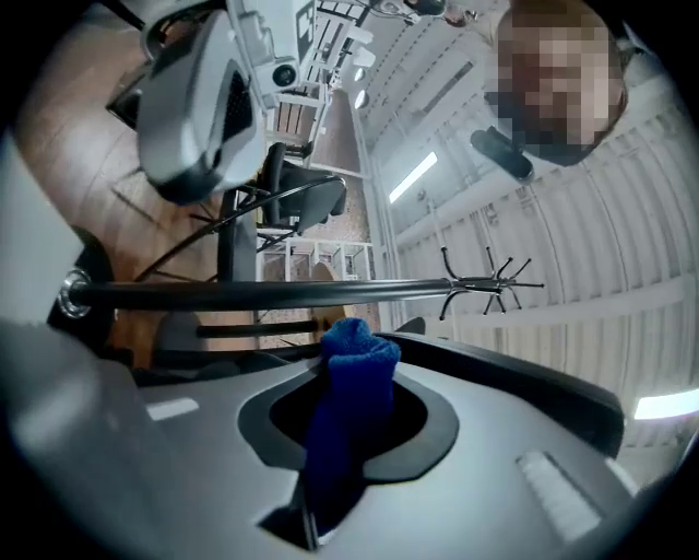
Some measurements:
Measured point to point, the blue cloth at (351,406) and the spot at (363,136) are 5.78 metres apart.
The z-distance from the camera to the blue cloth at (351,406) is 0.08 metres.
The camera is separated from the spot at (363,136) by 3.98 metres.
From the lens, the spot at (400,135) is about 3.18 metres away.
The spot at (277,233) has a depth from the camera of 2.31 metres.
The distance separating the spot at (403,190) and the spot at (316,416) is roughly 3.14 metres.
